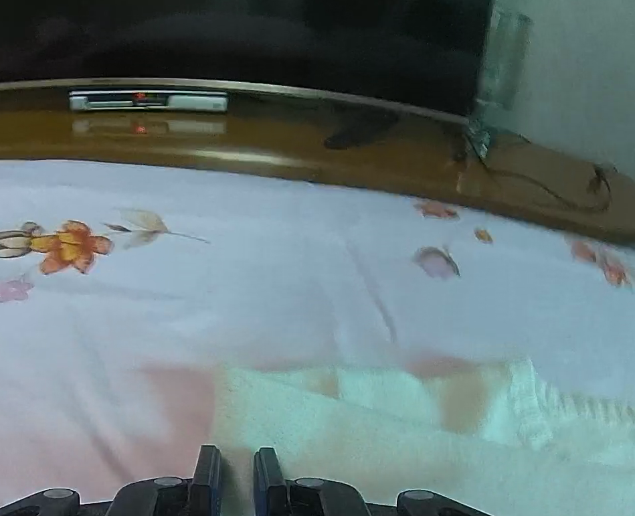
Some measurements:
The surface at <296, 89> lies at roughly 770 millimetres from the camera.
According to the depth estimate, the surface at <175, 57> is 743 millimetres from the camera.
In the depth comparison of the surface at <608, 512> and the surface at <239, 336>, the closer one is the surface at <608, 512>.
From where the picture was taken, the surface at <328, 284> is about 261 millimetres away.
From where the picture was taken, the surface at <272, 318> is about 226 millimetres away.
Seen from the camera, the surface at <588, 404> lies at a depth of 209 millimetres.
